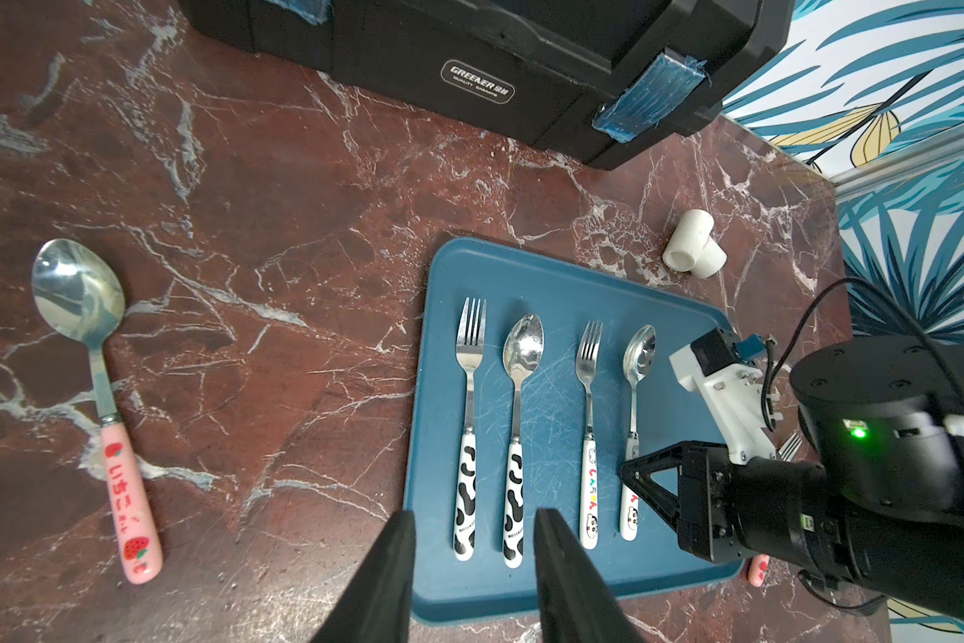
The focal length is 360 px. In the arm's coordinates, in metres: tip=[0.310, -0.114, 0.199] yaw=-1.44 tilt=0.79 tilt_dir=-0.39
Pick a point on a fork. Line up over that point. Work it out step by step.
Fork: pixel (472, 321)
Going straight down, the gripper lands at: (359, 444)
Gap right in the picture ≈ 0.083 m
Gap up in the picture ≈ 0.087 m
Picture right, in the arm's axes = (cos(yaw), sin(yaw)) = (cos(-1.44), sin(-1.44)) = (0.130, -0.991)
Picture up, in the arm's axes = (-sin(yaw), cos(yaw)) = (0.991, 0.130)
Move = gap right · picture right + gap up · picture up = 0.083 · (0.130, -0.991) + 0.087 · (0.991, 0.130) = (0.097, -0.071) m
Target = tip + move = (0.310, -0.114) + (0.097, -0.071) = (0.407, -0.185) m
Distance to move = √(0.097² + (-0.071)²) = 0.120 m
Lined up before moving (within 0.02 m)? 0.120 ≥ 0.02, so no
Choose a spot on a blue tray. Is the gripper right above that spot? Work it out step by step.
Blue tray: pixel (526, 283)
Going straight down, the gripper lands at: (359, 444)
Gap right in the picture ≈ 0.139 m
Gap up in the picture ≈ 0.125 m
Picture right, in the arm's axes = (cos(yaw), sin(yaw)) = (cos(-1.44), sin(-1.44)) = (0.130, -0.991)
Picture up, in the arm's axes = (-sin(yaw), cos(yaw)) = (0.991, 0.130)
Move = gap right · picture right + gap up · picture up = 0.139 · (0.130, -0.991) + 0.125 · (0.991, 0.130) = (0.142, -0.121) m
Target = tip + move = (0.310, -0.114) + (0.142, -0.121) = (0.452, -0.235) m
Distance to move = √(0.142² + (-0.121)²) = 0.187 m
Lined up (within 0.02 m)? 0.187 ≥ 0.02, so no
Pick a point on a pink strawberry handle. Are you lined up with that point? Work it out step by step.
Pink strawberry handle: pixel (132, 514)
Going straight down, the gripper lands at: (359, 444)
Gap right in the picture ≈ -0.117 m
Gap up in the picture ≈ -0.026 m
Picture right, in the arm's axes = (cos(yaw), sin(yaw)) = (cos(-1.44), sin(-1.44)) = (0.130, -0.991)
Picture up, in the arm's axes = (-sin(yaw), cos(yaw)) = (0.991, 0.130)
Move = gap right · picture right + gap up · picture up = -0.117 · (0.130, -0.991) + (-0.026) · (0.991, 0.130) = (-0.041, 0.113) m
Target = tip + move = (0.310, -0.114) + (-0.041, 0.113) = (0.269, -0.001) m
Distance to move = √((-0.041)² + 0.113²) = 0.120 m
Lined up (within 0.02 m)? 0.120 ≥ 0.02, so no
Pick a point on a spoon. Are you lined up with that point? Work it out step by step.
Spoon: pixel (78, 294)
Going straight down, the gripper lands at: (359, 444)
Gap right in the picture ≈ -0.152 m
Gap up in the picture ≈ 0.082 m
Picture right, in the arm's axes = (cos(yaw), sin(yaw)) = (cos(-1.44), sin(-1.44)) = (0.130, -0.991)
Picture up, in the arm's axes = (-sin(yaw), cos(yaw)) = (0.991, 0.130)
Move = gap right · picture right + gap up · picture up = -0.152 · (0.130, -0.991) + 0.082 · (0.991, 0.130) = (0.062, 0.161) m
Target = tip + move = (0.310, -0.114) + (0.062, 0.161) = (0.372, 0.047) m
Distance to move = √(0.062² + 0.161²) = 0.173 m
Lined up (within 0.02 m)? 0.173 ≥ 0.02, so no
